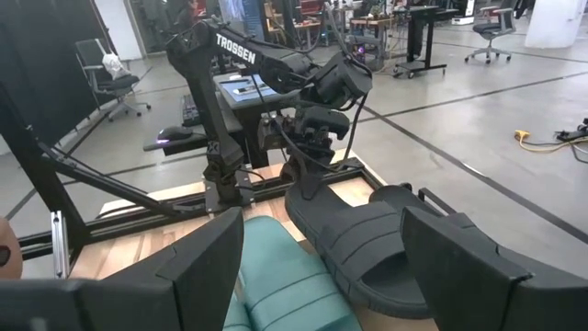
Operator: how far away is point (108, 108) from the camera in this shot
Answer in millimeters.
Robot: 4583
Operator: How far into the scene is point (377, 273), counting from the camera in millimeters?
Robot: 279
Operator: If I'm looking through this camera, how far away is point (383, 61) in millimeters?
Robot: 5040
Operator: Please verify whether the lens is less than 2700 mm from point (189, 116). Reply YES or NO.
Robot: YES
